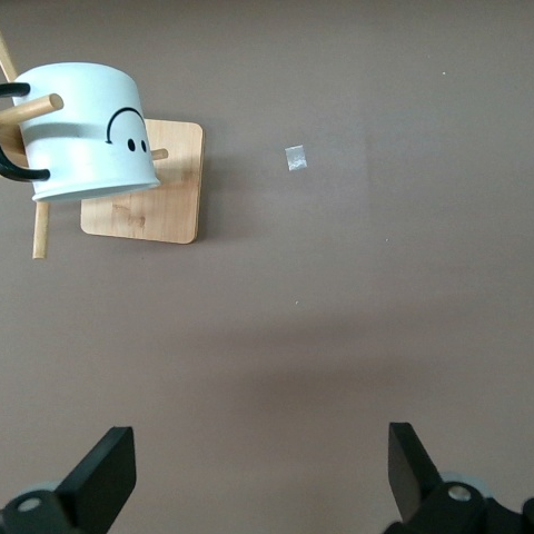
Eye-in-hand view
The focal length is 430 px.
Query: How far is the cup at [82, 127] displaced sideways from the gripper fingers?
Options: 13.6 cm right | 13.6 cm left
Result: 13.6 cm left
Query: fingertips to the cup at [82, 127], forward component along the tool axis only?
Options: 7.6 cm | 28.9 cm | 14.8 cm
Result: 14.8 cm
